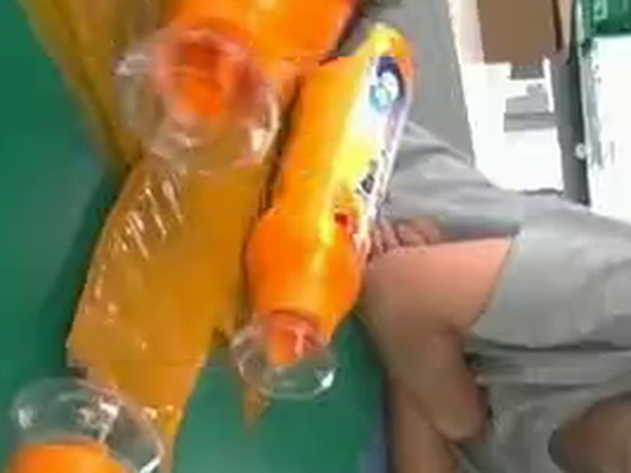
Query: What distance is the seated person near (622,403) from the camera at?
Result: 82.5cm
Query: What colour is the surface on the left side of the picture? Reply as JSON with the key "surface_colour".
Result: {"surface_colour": "green"}
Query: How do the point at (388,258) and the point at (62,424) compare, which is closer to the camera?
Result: The point at (62,424)
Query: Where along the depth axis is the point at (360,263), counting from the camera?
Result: 62.6cm
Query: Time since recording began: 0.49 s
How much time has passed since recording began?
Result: 0.49 s
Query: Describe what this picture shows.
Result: Shiny orange objects with clear, flared, cup-like ends are seen over a green surface, one bearing a colourful label, with a person in grey clothing to the right.
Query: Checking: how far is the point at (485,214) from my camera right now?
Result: 94.9cm
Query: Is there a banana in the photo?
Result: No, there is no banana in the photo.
